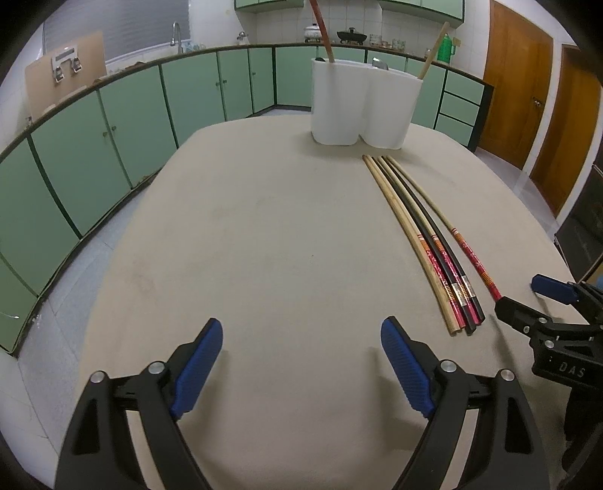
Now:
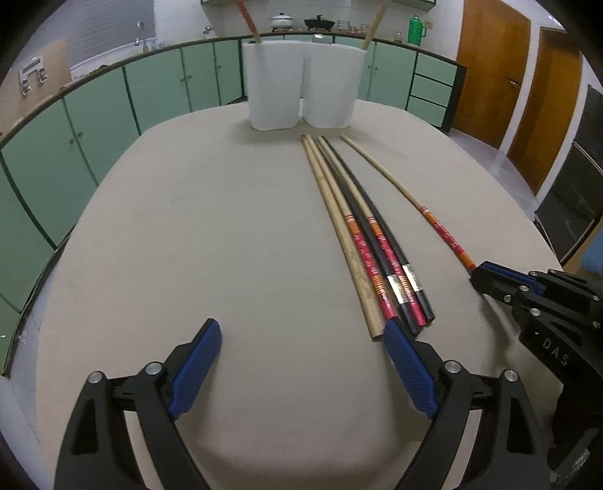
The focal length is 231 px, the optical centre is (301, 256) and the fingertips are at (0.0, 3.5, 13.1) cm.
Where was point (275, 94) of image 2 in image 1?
[341, 112]
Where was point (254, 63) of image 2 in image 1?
[325, 82]
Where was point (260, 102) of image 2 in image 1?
[325, 118]
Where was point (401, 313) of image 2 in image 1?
[463, 314]
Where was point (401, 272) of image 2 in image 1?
[460, 281]
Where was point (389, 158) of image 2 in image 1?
[439, 183]
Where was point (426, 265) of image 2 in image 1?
[472, 281]
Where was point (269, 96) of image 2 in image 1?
[335, 114]
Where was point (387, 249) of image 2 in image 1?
[449, 262]
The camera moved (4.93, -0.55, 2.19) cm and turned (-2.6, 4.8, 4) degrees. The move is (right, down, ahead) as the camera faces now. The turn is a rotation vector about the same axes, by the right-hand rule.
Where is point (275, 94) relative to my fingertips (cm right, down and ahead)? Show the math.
In image 1: (341, 112)
Lens distortion: too large to triangulate
Estimated depth ≈ 22.6 cm
Right of the camera ≈ -3.1 cm
Down from the camera ≈ -19.4 cm
Offset = (right, down, depth) - fingertips = (-3.1, -19.4, 22.6) - (0.0, 3.5, 13.1) = (-3.1, -22.9, 9.5) cm
Would closing now pinch that exact spot? no
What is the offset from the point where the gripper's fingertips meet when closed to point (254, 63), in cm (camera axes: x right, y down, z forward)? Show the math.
In image 1: (325, 82)
Lens distortion: too large to triangulate
Estimated depth ≈ 18.8 cm
Right of the camera ≈ -5.2 cm
Down from the camera ≈ -21.7 cm
Offset = (right, down, depth) - fingertips = (-5.2, -21.7, 18.8) - (0.0, 3.5, 13.1) = (-5.2, -25.2, 5.7) cm
Would closing now pinch that exact spot? no
